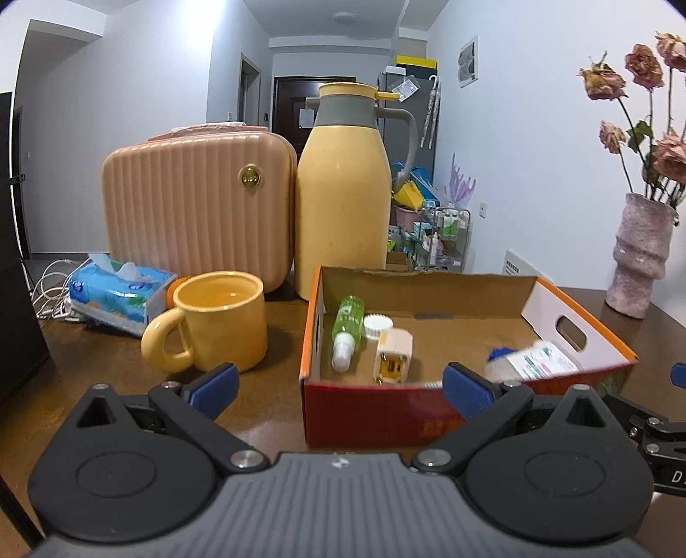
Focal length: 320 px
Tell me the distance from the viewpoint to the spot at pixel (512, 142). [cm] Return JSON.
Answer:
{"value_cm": 132.9}
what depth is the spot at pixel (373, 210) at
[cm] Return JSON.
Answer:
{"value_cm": 42.5}
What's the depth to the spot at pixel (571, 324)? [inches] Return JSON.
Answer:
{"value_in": 12.9}
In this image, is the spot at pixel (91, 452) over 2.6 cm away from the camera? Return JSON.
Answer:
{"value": true}
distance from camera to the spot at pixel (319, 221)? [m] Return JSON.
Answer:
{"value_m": 0.418}
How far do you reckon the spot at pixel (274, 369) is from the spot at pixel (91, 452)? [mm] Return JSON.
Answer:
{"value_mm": 275}
